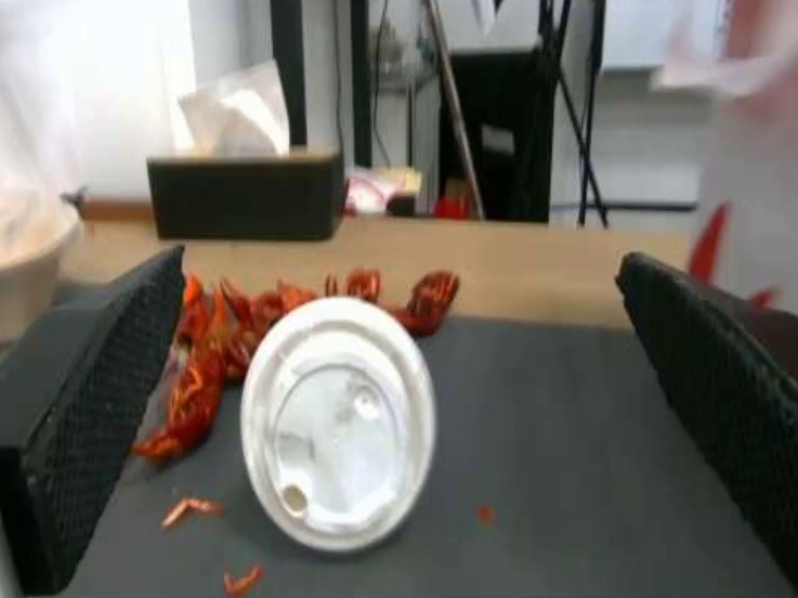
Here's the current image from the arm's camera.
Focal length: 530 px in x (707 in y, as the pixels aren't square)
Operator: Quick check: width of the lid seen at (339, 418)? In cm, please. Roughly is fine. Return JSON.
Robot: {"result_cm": 9}
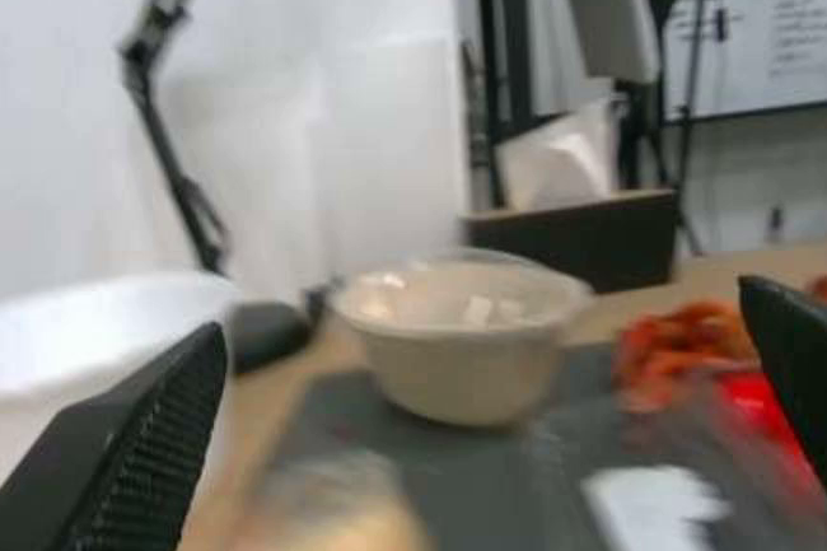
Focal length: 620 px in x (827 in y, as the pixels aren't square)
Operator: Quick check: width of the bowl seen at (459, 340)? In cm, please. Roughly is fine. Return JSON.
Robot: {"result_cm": 13}
